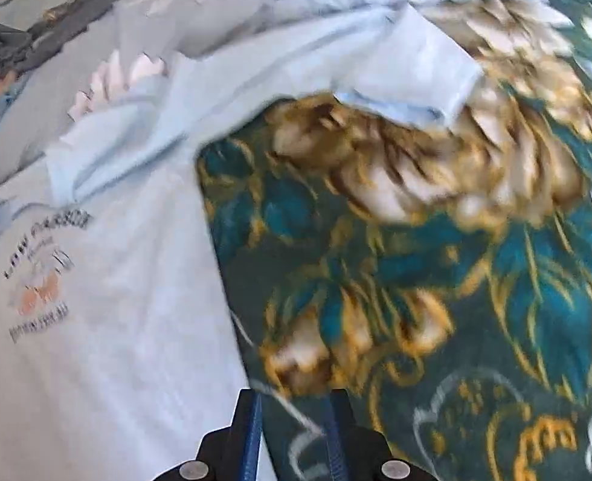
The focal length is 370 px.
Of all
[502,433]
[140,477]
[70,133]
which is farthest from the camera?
[70,133]

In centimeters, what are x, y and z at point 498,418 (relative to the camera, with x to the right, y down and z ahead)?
(10.1, 8.2, 14.6)

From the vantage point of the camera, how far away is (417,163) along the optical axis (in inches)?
8.52

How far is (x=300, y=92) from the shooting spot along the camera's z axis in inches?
10.42

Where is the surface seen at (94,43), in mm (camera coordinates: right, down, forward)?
(-229, -243, 346)

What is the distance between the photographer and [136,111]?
280 mm

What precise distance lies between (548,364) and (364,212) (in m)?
0.132

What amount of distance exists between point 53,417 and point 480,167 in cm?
34.0

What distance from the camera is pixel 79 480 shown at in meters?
0.182

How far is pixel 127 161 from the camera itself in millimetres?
272

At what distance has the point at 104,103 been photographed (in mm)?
312

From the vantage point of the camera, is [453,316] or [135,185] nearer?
[453,316]

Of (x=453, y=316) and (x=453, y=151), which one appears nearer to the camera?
(x=453, y=316)

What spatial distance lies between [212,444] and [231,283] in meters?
0.135

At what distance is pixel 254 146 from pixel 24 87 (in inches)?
15.07

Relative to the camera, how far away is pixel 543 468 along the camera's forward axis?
0.129 meters

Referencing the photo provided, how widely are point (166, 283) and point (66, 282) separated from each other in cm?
10.2

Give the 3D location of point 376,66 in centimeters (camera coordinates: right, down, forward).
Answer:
(5.7, -13.0, 24.7)

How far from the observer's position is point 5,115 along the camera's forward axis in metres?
0.357

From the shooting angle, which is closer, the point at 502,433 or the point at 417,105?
the point at 502,433

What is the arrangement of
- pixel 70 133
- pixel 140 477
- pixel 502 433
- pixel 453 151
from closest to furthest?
pixel 502 433
pixel 140 477
pixel 453 151
pixel 70 133

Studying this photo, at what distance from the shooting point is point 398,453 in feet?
0.499

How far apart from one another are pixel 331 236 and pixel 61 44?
18.37 inches
